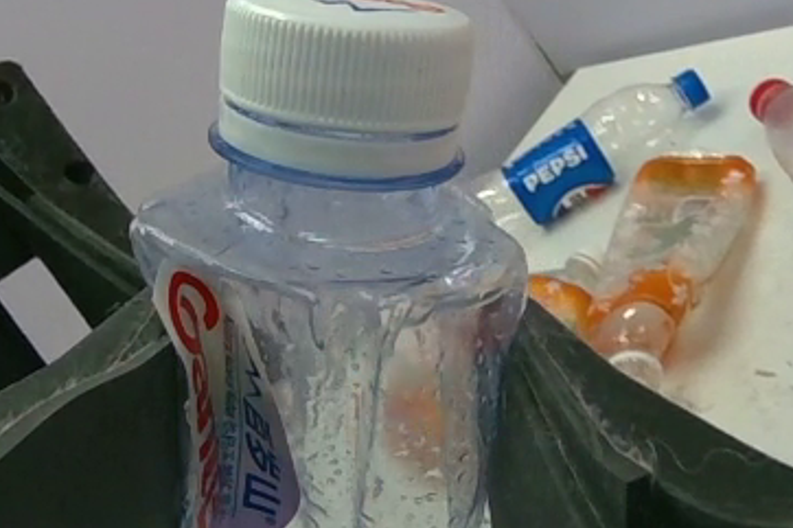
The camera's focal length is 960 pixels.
Prompt: To crop this photo so the white cap at [342, 62] stays in but the blue cap at [691, 86] is cut off, which side should I trim from, left or right?
A: left B: right
Response: B: right

Prompt: If a plate must go to the right of both the white cap at [342, 62] and the blue cap at [691, 86] in the image, which one must it go beside, the blue cap at [691, 86] or the white cap at [342, 62]?
A: the white cap B: the blue cap
Response: B: the blue cap

Prompt: If they were exactly equal in size, which would fill more of the frame: the blue cap at [691, 86] or the white cap at [342, 62]?
A: the white cap B: the blue cap
Response: A: the white cap

Prompt: Does the white cap at [342, 62] miss out on being the more distant of it and the blue cap at [691, 86] from the lens?
A: yes B: no
Response: A: yes

